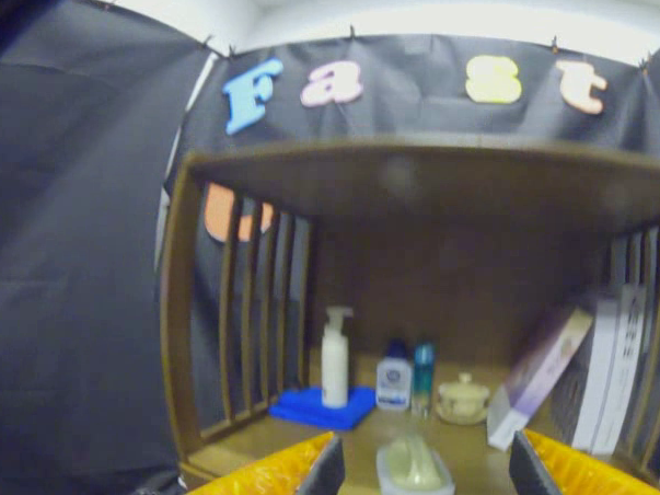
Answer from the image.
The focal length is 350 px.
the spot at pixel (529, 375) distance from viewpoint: 0.375 m
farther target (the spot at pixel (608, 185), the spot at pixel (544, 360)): the spot at pixel (544, 360)
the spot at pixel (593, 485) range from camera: 0.061 m
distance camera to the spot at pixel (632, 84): 0.769 m
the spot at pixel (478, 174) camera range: 0.308 m
